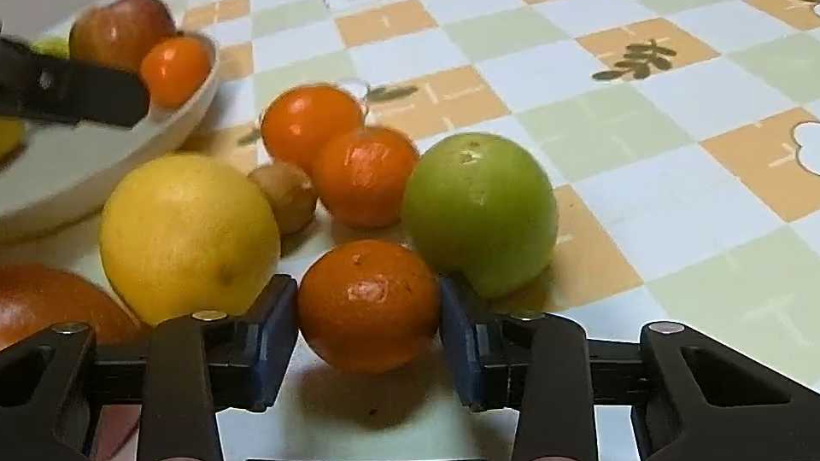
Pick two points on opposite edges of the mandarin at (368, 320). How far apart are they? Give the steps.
Real span ≈ 3.0 cm
Endpoints: (368, 239), (368, 374)
Apparent span = 374 - 239 = 135 px
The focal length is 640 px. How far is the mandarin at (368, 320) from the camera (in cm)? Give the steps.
Depth = focal length * real span / apparent span = 640 * 3.0 / 135 = 14.2 cm
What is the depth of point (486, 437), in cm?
14.5
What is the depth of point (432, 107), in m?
0.288
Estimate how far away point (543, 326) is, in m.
0.095
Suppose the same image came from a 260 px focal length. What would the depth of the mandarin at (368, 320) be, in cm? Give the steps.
Depth = focal length * real span / apparent span = 260 * 3.0 / 135 = 5.8 cm
